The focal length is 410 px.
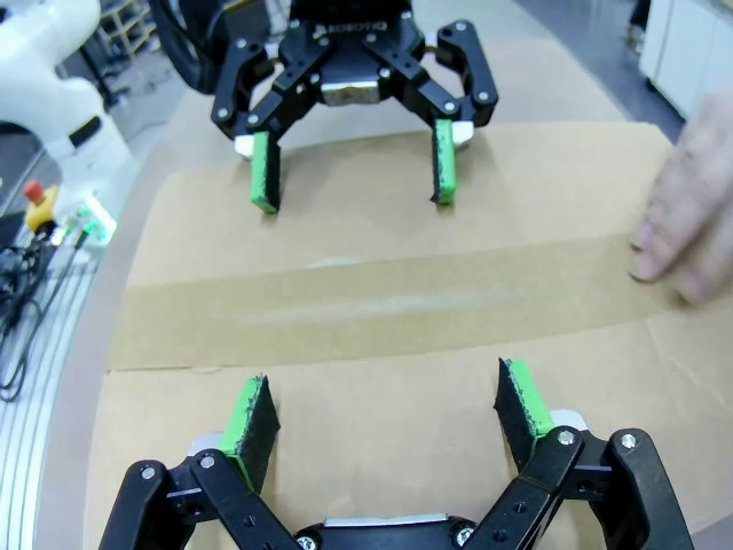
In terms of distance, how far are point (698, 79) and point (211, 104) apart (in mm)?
2196

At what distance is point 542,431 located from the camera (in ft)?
0.311

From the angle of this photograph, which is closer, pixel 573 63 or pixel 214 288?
pixel 214 288

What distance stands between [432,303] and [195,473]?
12.1cm

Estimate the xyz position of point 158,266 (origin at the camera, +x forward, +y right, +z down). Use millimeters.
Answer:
(209, -113, -10)

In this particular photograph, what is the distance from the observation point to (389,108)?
18.06 inches

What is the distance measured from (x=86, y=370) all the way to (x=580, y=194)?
38.9 cm

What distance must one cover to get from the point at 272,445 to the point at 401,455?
4.6 centimetres

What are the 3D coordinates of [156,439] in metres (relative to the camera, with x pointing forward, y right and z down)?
(0.152, -0.088, 0.065)

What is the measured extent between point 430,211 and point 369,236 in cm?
3.4

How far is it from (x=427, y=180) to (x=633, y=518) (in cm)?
19.2

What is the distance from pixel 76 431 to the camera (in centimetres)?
26.5

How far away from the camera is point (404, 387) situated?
6.20 inches

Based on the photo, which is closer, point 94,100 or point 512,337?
point 512,337

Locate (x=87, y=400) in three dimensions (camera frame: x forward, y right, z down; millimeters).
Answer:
(281, -229, 95)

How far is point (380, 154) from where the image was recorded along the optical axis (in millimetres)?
244

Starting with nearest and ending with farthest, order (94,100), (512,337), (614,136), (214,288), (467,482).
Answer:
1. (467,482)
2. (512,337)
3. (214,288)
4. (614,136)
5. (94,100)

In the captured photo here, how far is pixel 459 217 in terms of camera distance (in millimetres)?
205

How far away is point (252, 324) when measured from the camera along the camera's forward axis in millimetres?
182

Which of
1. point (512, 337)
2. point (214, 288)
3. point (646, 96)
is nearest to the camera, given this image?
point (512, 337)

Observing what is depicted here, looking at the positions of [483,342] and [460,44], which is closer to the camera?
[483,342]

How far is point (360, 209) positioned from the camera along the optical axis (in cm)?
21.7

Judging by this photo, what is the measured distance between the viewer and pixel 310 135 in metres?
0.440
